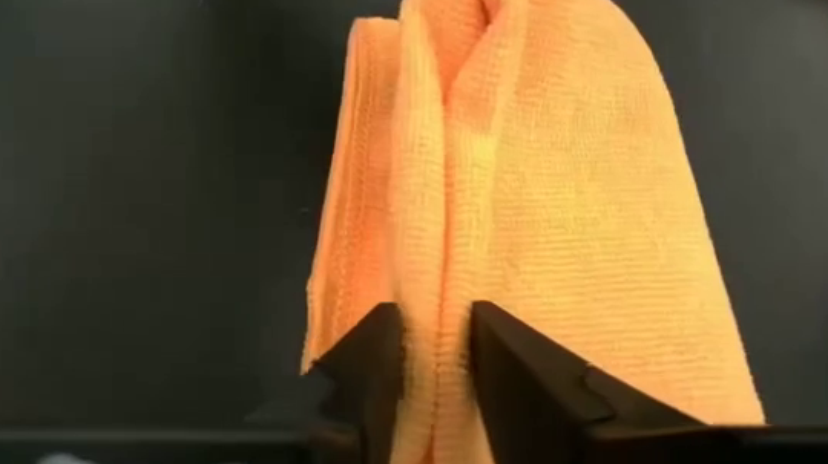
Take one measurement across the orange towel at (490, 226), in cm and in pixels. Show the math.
Actual size ≈ 10.9 cm
Edge pixels: (310, 280), (689, 168)
Size in the image = √((689 - 310)² + (280 - 168)²) = 395 px
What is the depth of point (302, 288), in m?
0.139
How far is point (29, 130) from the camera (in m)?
0.147
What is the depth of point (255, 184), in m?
0.150
